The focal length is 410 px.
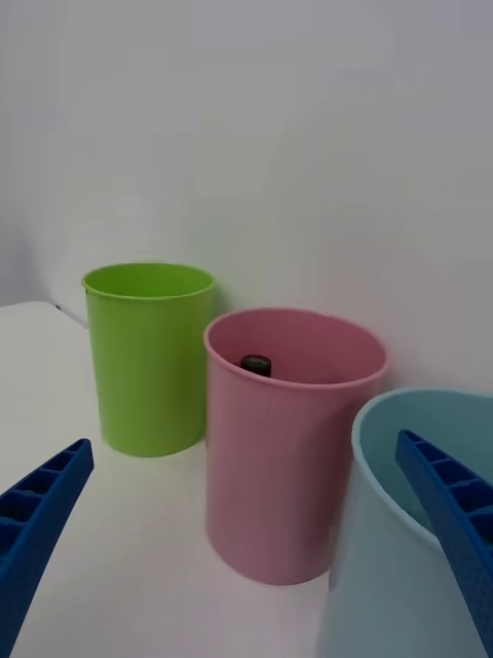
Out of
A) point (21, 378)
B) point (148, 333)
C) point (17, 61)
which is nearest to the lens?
point (148, 333)

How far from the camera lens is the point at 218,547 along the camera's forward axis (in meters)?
0.398

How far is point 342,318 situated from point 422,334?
0.078 meters

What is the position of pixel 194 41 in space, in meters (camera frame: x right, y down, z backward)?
(-0.058, -0.351, -0.482)

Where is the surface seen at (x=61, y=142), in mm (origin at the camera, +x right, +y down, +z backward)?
(-351, -367, -773)

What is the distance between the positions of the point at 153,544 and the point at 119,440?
0.507 feet

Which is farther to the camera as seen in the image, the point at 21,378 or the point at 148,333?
the point at 21,378

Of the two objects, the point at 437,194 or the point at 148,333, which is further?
the point at 148,333

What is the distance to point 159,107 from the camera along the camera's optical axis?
55.5 centimetres

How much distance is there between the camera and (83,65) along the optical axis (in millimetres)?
654

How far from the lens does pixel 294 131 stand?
42.1 centimetres

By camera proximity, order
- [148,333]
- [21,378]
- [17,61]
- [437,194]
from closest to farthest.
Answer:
[437,194] → [148,333] → [21,378] → [17,61]

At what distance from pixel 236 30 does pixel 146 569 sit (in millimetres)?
566

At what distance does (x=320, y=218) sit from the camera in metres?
0.426

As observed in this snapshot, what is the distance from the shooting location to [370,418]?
269 millimetres

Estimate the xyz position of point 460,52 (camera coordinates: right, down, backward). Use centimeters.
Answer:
(16.6, -21.2, -30.4)

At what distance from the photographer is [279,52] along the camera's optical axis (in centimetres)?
40.9

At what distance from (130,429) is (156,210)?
0.327 meters

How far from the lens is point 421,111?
1.091ft

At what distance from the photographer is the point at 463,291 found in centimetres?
34.7

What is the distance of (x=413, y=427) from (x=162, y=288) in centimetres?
40.1

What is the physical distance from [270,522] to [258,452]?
0.242 feet
